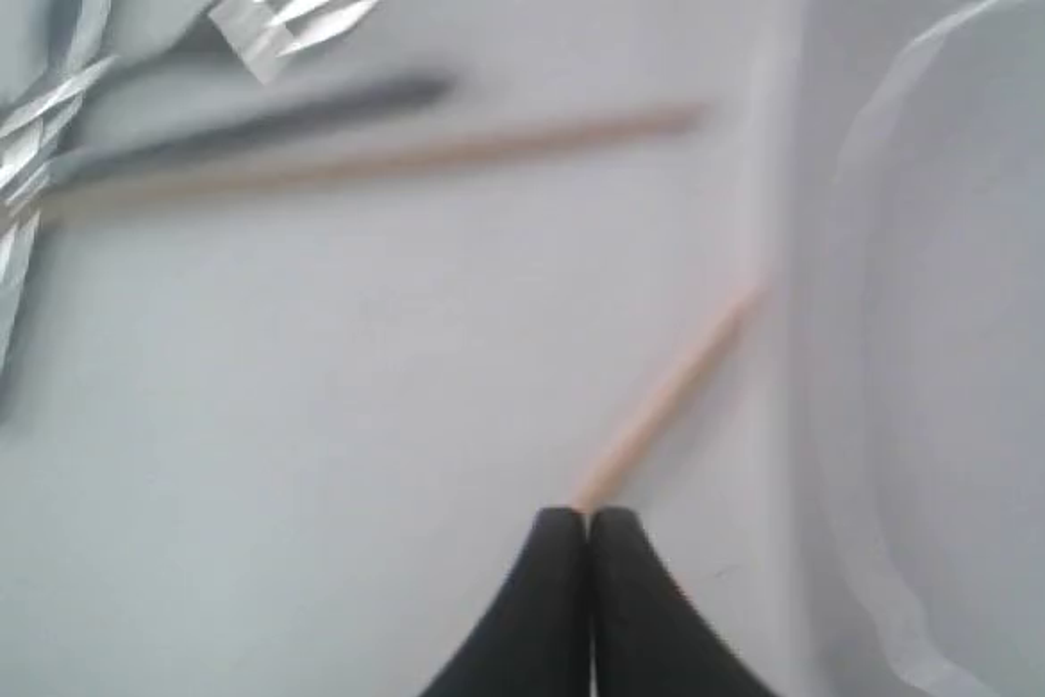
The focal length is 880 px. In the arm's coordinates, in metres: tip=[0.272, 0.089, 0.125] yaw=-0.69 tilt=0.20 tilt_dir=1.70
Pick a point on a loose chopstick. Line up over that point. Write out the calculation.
Loose chopstick: pixel (670, 399)
Going straight down, the gripper lands at: (630, 408)
Offset right in the image ~ 0.012 m
Offset up in the image ~ 0.003 m
Image right, in the arm's axes = (cos(yaw), sin(yaw)) = (cos(-0.69), sin(-0.69)) = (0.771, -0.637)
Image up, in the arm's axes = (-sin(yaw), cos(yaw)) = (0.637, 0.771)
Move = offset right * image right + offset up * image up = 0.012 * (0.771, -0.637) + 0.003 * (0.637, 0.771) = (0.011, -0.005) m
Target = tip + move = (0.272, 0.089) + (0.011, -0.005) = (0.283, 0.084) m
Length of the move = sqrt(0.011**2 + (-0.005)**2) = 0.012 m
Lined up to begin with (within 0.02 m)? 0.012 < 0.02, so yes
